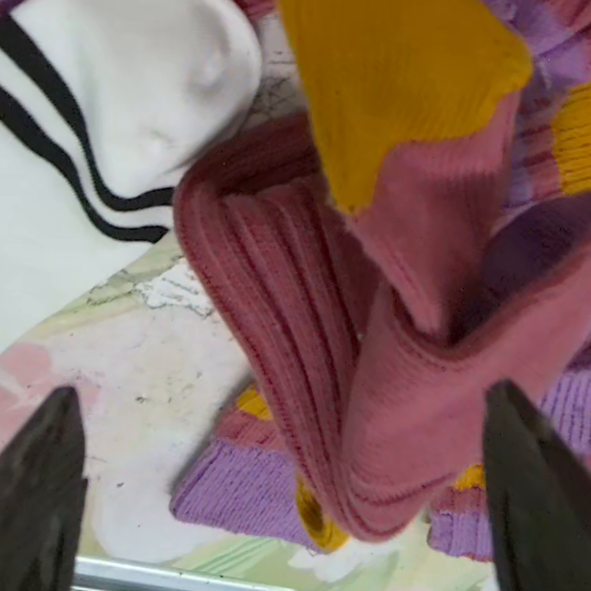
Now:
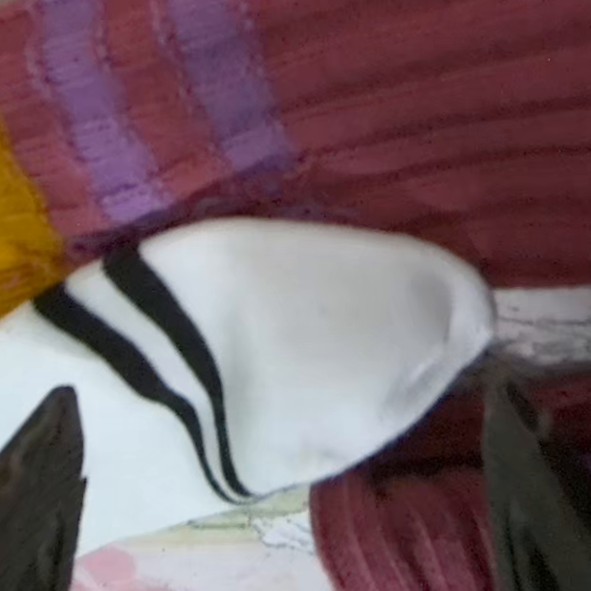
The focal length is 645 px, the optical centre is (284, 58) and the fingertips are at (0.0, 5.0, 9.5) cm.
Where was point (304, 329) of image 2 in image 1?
[128, 51]
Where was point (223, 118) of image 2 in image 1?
out of view
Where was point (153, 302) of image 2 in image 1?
[25, 56]
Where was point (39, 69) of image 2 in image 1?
out of view
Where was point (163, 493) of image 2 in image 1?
[59, 256]
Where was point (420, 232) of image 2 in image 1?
out of view
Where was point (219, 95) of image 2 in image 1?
out of view
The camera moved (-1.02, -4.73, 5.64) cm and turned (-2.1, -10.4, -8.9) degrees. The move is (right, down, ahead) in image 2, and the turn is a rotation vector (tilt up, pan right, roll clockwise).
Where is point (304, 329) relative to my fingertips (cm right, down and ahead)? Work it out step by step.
In image 1: (128, 51)
Lens distortion: small
Without the rotation = (128, 51) rotated by (2.1, 10.4, 8.9) degrees = (252, 13)
Shift in y = 13 - 329 = -316 px
Pixels from centre = 13 - 58 = -45 px
Depth = (focal length * move down - pixels from centre * move ahead) / shift = (645 * (-4.73) - (-45) * 5.64) / (-316) = (-3050.85 - (-253.8)) / (-316) = -2797.05 / (-316) = 8.9 cm
Right of the camera ~ 0.3 cm
Down from the camera ~ 3.5 cm
Offset = (right, down, depth) - fingertips = (0.3, 3.5, 8.9) - (0.0, 5.0, 9.5) = (0.3, -1.5, -0.6) cm
If I closed now, would that point be between the fingertips? maybe
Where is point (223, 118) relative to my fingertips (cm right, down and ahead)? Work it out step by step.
In image 1: out of view, so can't triangulate
Depth ~ 8.6 cm
Right of the camera = (x - centre x) * depth / focal length = (223 - 284) * 8.6 / 645 = -0.8 cm
Down from the camera = (y - centre y) * depth / focal length = (118 - 58) * 8.6 / 645 = 0.8 cm
Offset = (right, down, depth) - fingertips = (-0.8, 0.8, 8.6) - (0.0, 5.0, 9.5) = (-0.8, -4.2, -0.9) cm
If I closed now, would that point be between the fingertips? no
